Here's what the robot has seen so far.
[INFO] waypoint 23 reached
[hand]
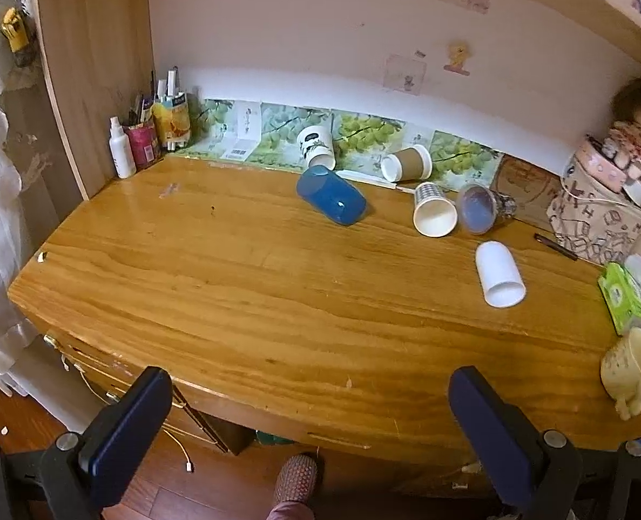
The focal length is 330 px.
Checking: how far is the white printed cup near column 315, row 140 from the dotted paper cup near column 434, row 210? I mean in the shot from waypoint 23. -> 26 cm
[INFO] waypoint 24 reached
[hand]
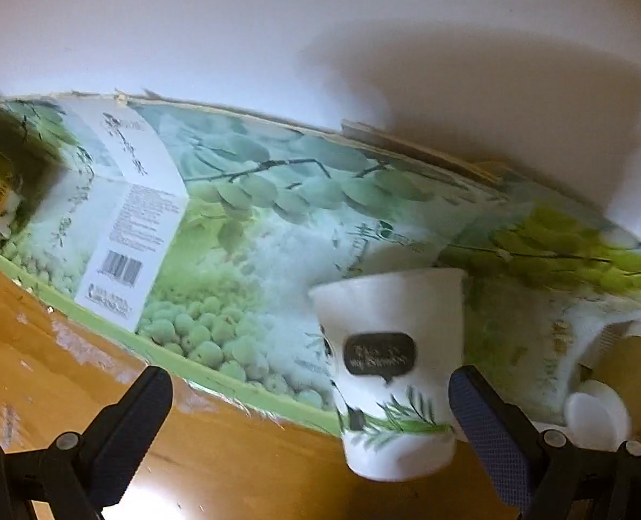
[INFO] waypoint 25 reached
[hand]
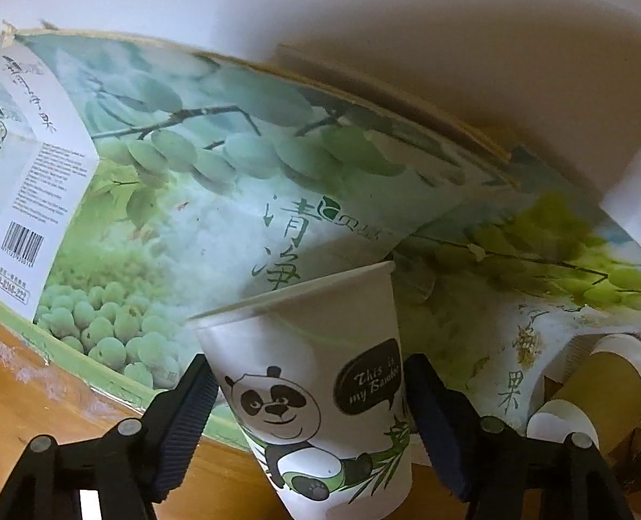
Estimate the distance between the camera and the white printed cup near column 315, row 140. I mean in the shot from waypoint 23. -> 61 cm
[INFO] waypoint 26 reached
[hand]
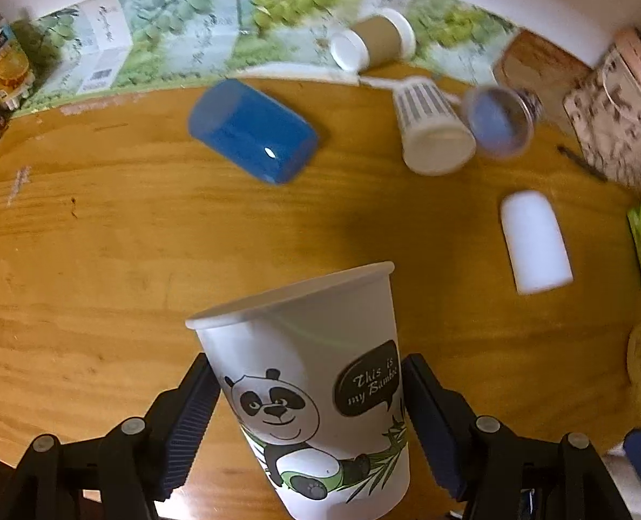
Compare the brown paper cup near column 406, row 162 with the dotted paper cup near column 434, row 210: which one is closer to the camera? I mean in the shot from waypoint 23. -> the dotted paper cup
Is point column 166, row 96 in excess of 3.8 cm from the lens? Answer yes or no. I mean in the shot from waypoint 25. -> yes
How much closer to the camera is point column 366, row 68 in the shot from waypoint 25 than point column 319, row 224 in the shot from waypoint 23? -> 46 cm
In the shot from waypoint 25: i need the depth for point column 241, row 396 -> 9 cm
